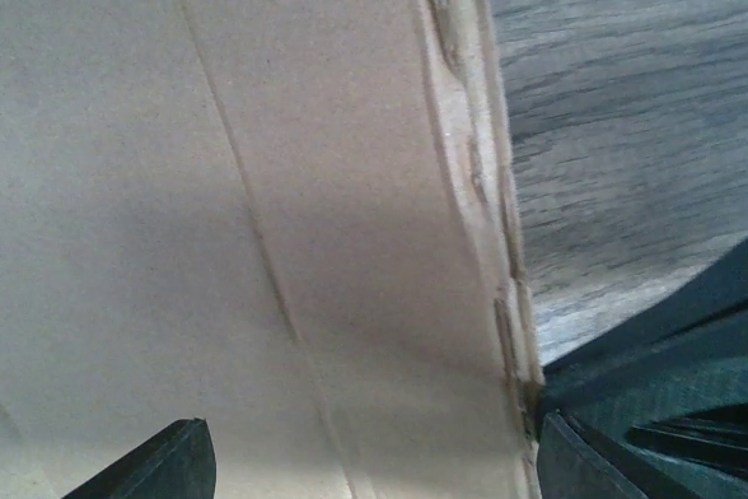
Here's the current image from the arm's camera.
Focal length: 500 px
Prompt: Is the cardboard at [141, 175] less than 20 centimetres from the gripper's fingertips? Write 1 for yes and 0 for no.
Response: 1

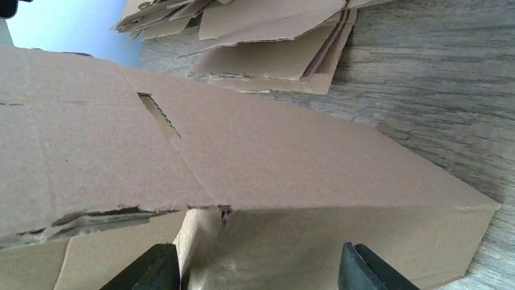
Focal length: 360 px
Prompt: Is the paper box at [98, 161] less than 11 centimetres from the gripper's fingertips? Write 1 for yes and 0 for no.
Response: 1

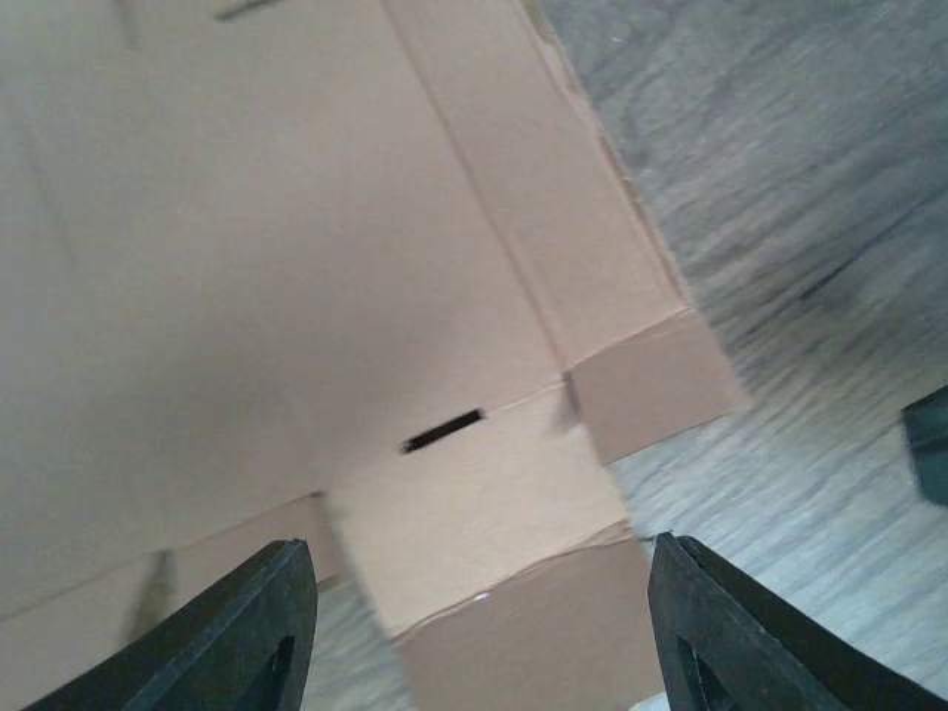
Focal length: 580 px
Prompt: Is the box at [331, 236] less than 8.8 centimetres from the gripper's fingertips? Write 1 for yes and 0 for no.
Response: 0

